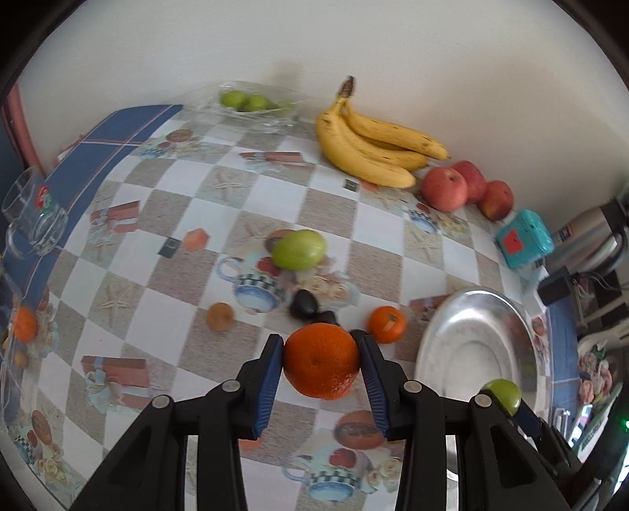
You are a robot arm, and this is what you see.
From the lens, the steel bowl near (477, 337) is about 25.7 centimeters away.
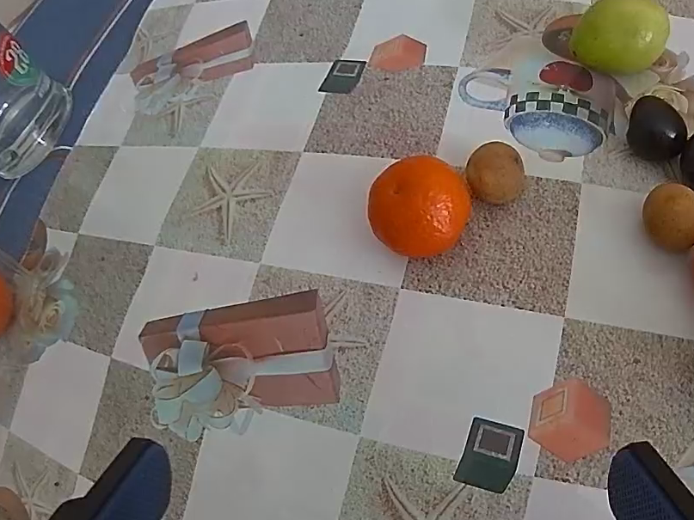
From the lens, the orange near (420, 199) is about 19.3 centimeters away.
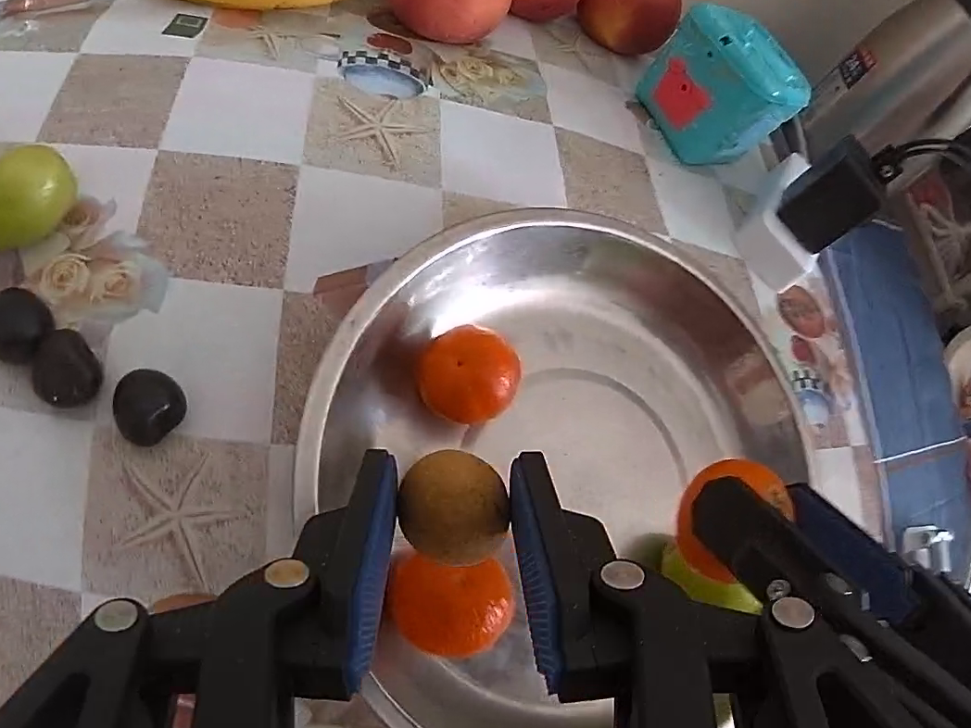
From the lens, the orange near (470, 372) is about 19.8 centimeters away.
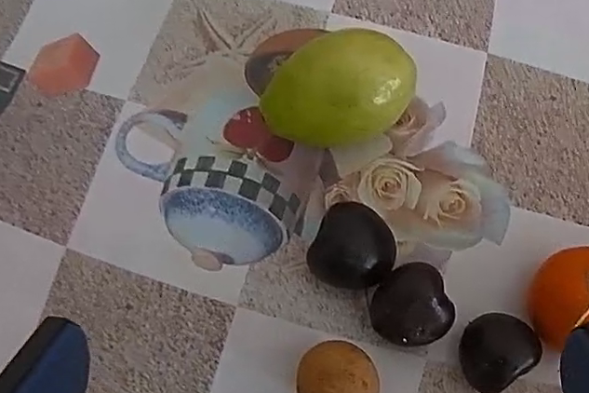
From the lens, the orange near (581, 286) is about 16.4 centimeters away.
